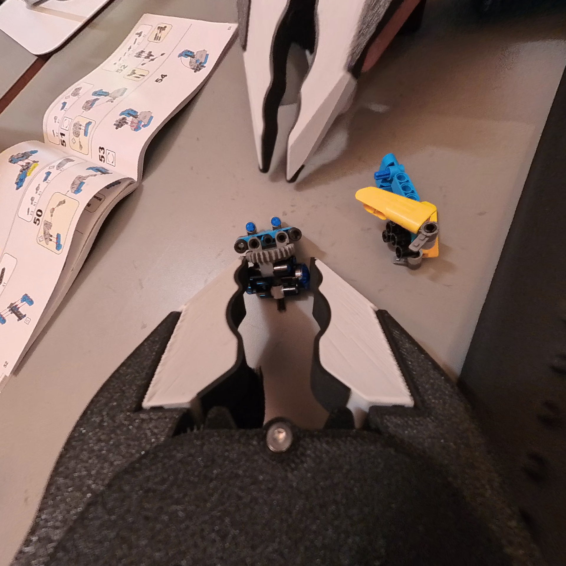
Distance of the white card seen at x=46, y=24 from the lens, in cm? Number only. 28.8
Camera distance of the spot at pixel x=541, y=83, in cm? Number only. 15.9
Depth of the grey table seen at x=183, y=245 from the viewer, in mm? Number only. 178
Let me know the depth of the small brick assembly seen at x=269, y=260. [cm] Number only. 13.0
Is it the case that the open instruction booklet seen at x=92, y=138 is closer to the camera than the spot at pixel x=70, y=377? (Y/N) N
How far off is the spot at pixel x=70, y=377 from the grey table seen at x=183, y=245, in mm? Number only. 121
